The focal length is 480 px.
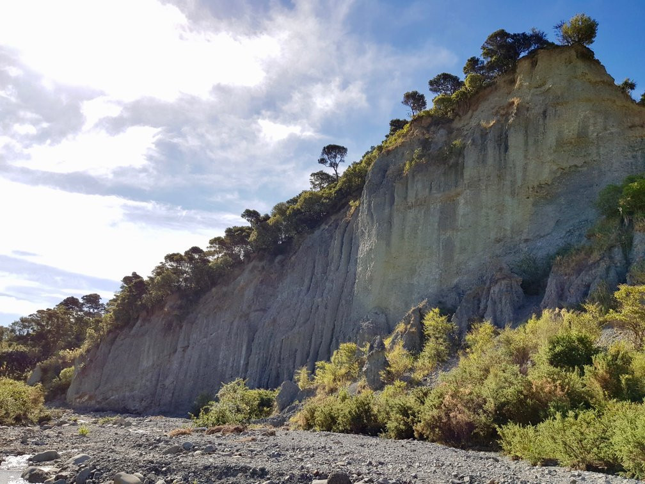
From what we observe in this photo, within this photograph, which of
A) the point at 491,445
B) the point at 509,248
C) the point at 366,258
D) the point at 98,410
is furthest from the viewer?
the point at 98,410

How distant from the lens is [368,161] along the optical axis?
42000mm

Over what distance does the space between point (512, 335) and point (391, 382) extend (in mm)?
6065

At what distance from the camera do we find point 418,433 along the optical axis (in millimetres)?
15156

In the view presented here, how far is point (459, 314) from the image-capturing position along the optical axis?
23.9 meters

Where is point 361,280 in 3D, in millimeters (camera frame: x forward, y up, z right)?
(33406, -2672, 2717)

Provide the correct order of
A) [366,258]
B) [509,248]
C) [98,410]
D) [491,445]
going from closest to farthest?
[491,445], [509,248], [366,258], [98,410]

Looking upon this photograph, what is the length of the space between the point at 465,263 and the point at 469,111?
1066 centimetres

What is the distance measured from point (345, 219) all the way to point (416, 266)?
1112cm

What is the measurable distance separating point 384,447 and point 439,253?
16.7 m

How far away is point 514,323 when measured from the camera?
21.3m

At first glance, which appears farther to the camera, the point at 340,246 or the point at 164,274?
the point at 164,274

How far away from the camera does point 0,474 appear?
13.4 m

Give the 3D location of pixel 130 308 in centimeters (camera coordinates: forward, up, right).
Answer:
(5228, -734, -2112)

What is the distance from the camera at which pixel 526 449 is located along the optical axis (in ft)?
36.0

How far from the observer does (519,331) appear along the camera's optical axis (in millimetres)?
19328

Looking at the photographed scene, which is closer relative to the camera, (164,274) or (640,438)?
(640,438)

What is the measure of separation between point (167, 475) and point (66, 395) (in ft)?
156

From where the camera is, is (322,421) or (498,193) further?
(498,193)

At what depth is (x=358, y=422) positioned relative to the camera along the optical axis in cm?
1792

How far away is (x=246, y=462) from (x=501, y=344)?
36.7 feet

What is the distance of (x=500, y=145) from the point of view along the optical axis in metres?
27.7

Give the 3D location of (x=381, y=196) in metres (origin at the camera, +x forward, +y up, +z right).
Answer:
(33.59, 3.18, 4.18)
